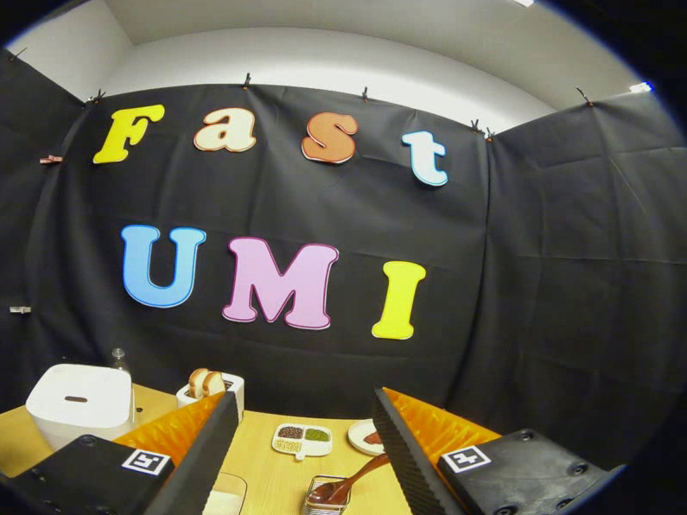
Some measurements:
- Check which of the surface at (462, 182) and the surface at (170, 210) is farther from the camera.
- The surface at (462, 182).
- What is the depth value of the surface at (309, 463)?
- 482 mm.
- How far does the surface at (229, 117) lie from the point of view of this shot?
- 886 mm.
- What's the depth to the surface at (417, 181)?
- 999 mm.
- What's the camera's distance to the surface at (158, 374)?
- 758 mm.
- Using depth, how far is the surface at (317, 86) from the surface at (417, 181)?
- 739 mm.
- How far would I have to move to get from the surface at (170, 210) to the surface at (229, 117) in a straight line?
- 472 mm.
